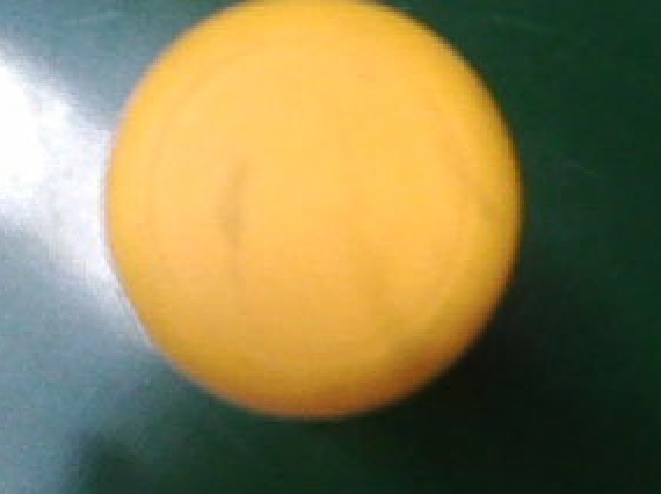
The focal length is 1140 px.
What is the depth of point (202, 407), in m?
0.172
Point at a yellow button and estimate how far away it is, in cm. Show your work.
Location: (316, 200)
Endpoints: (107, 204), (520, 204)
Span in pixels = 520 - 107 = 413 px
True span: about 4.1 cm
Depth = focal length * true span / span in pixels = 1140 * 4.1 / 413 = 11.3 cm
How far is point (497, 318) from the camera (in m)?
0.175
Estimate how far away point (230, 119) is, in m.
0.111
